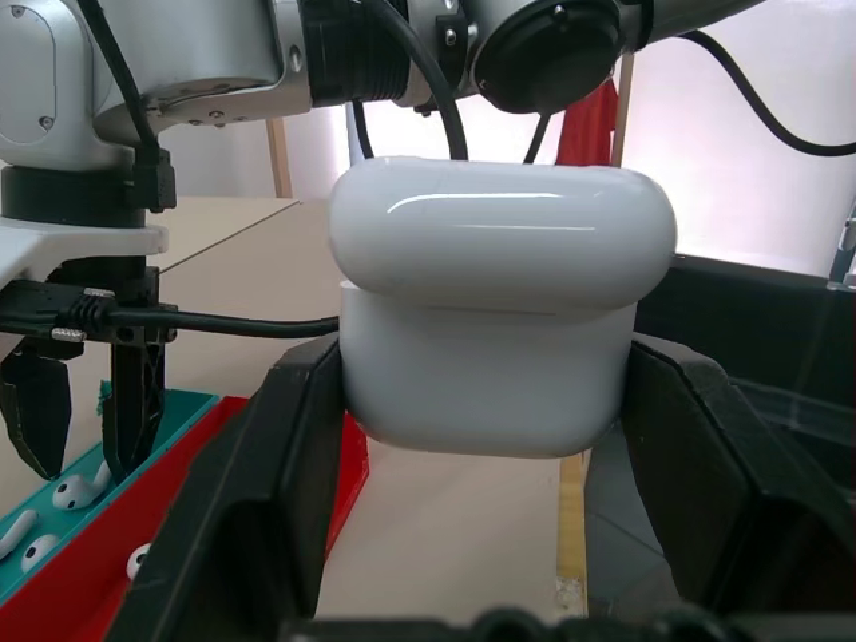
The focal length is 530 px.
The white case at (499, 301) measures 1.9 inches across.
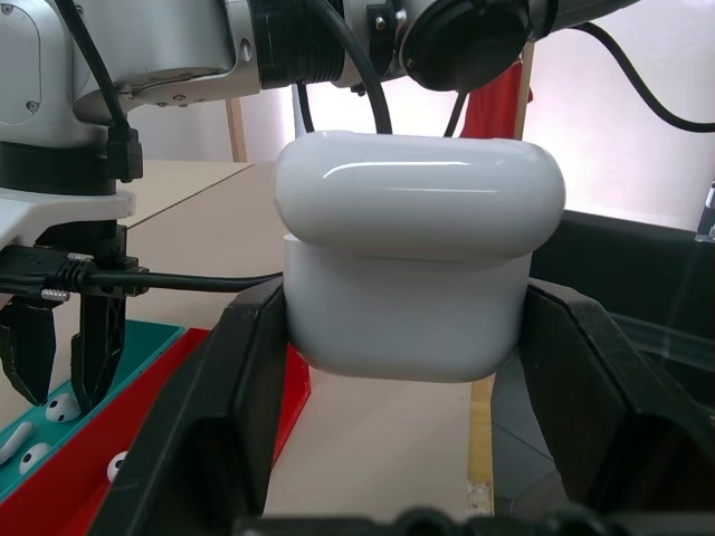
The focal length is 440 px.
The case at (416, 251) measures 1.9 inches across.
